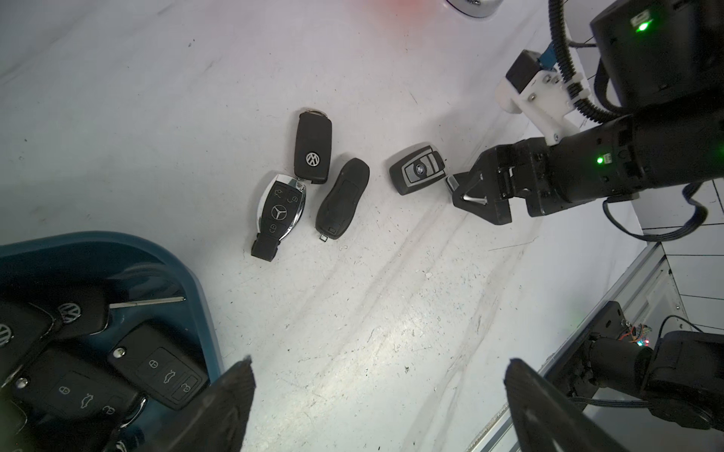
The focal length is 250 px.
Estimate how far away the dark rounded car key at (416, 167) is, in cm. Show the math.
Actual size ≈ 6.3 cm
Edges: (392, 180), (440, 155)
Size in pixels = sqrt((440 - 392)^2 + (180 - 155)^2) = 54 px
Distance from the camera = focal length * actual size / size in pixels = 250 * 6.3 / 54 = 29.2 cm
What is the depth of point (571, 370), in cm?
35.2
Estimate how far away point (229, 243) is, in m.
0.22
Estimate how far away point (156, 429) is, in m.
0.18
